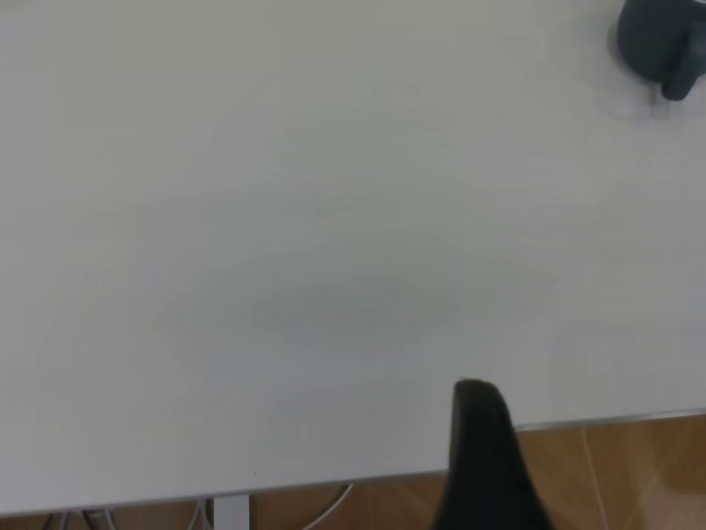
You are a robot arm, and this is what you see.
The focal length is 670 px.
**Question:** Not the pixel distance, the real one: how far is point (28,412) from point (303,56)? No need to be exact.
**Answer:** About 37 centimetres

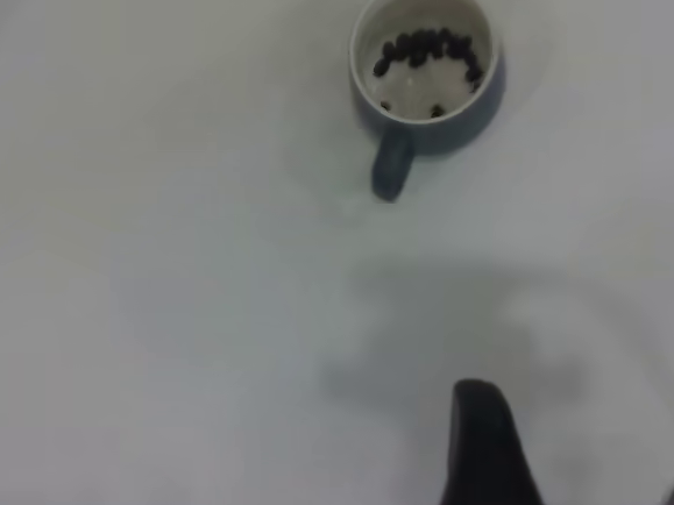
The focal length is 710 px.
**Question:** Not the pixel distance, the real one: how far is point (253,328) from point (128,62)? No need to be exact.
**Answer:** About 21 centimetres

